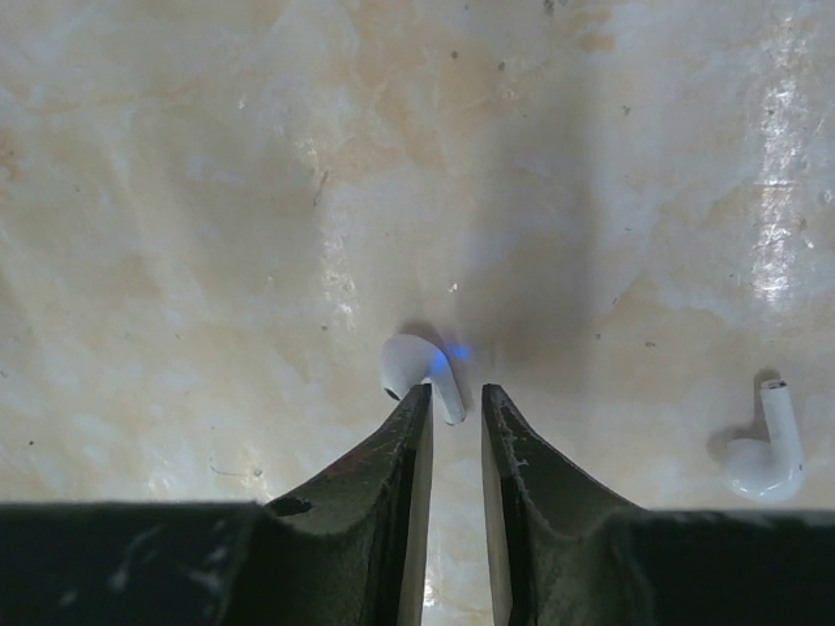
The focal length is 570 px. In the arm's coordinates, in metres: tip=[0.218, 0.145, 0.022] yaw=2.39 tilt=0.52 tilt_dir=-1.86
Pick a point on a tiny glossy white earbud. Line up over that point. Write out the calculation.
Tiny glossy white earbud: at (419, 369)
Spot straight below the gripper: (467, 375)
Gap right in the picture: about -0.014 m
Gap up in the picture: about 0.000 m
Picture right, in the arm's axes = (cos(yaw), sin(yaw)) = (cos(2.39), sin(2.39)) = (-0.731, 0.683)
Picture up, in the arm's axes = (-sin(yaw), cos(yaw)) = (-0.683, -0.731)
Move = gap right * picture right + gap up * picture up = -0.014 * (-0.731, 0.683) + 0.000 * (-0.683, -0.731) = (0.010, -0.010) m
Target = tip + move = (0.218, 0.145) + (0.010, -0.010) = (0.228, 0.135) m
Distance to move = sqrt(0.010^2 + (-0.010)^2) = 0.014 m
Lined up already (within 0.02 m)? 0.014 < 0.02, so yes
